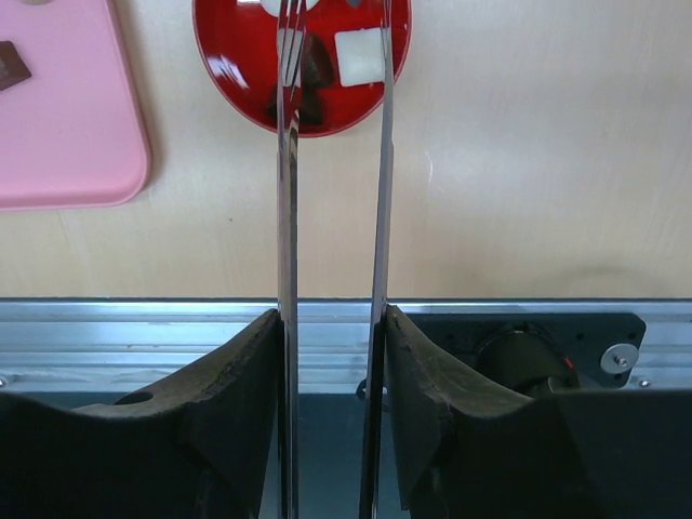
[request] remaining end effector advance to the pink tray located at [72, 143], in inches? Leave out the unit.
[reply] 5.9
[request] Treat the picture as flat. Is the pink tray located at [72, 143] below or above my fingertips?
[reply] above
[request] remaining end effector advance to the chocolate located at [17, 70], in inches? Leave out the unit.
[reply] 6.3
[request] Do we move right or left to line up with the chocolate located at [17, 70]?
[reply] left
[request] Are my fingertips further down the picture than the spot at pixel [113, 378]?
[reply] no
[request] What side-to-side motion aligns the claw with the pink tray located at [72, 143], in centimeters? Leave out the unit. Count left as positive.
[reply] +16.9
